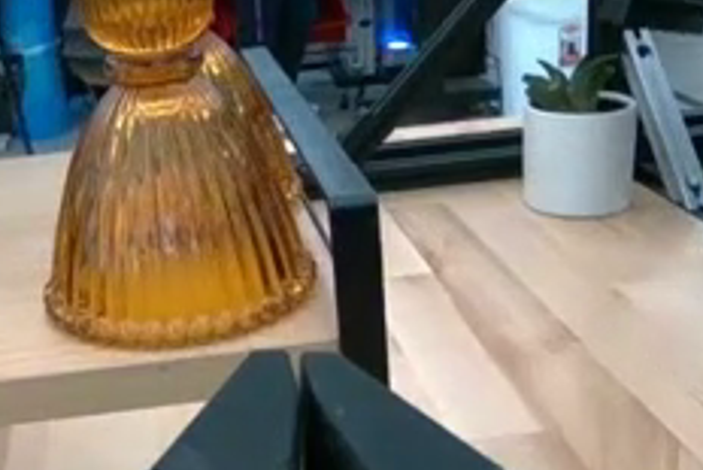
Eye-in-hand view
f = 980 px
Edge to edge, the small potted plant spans 7 cm.
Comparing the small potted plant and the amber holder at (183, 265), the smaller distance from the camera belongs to the amber holder.
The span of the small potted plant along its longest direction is 11 cm.
